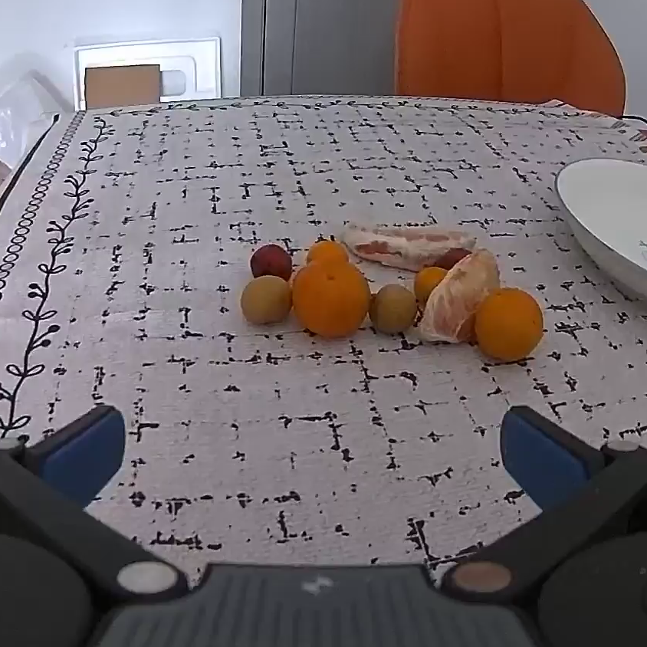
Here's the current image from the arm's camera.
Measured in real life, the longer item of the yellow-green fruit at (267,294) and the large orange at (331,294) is the large orange.
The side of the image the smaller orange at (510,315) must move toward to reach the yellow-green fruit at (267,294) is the left.
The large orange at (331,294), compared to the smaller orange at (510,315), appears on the left side in the image.
